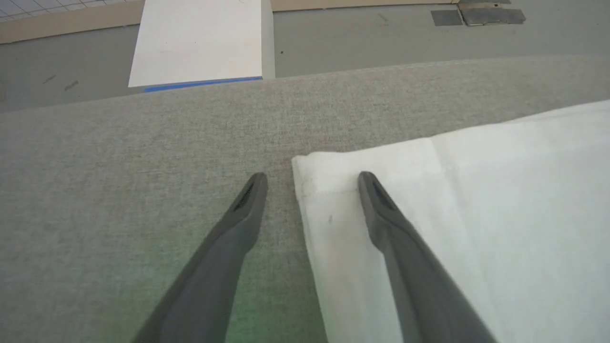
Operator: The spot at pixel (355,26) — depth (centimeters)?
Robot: 55.1 cm
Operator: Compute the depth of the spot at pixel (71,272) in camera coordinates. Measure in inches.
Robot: 3.9 in
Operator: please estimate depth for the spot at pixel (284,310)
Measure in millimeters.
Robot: 92 mm
